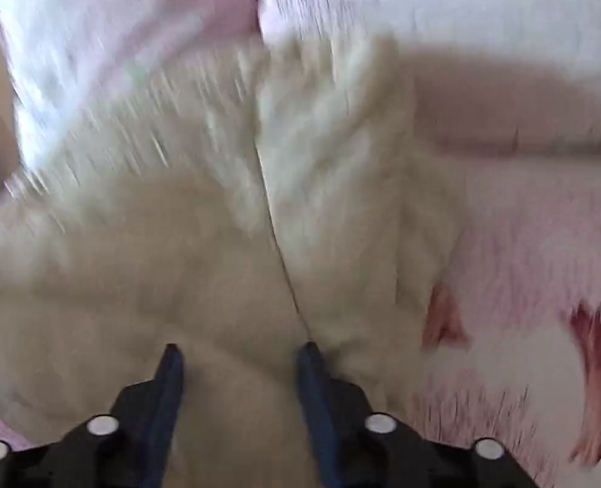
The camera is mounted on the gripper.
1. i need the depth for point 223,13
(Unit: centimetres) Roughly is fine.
about 33 cm
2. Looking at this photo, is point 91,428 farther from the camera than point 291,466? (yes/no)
no
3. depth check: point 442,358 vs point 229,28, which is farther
point 229,28
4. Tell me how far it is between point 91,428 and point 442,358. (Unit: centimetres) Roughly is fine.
about 15 cm
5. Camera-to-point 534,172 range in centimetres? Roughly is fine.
about 26 cm
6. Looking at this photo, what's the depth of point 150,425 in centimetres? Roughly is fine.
about 7 cm
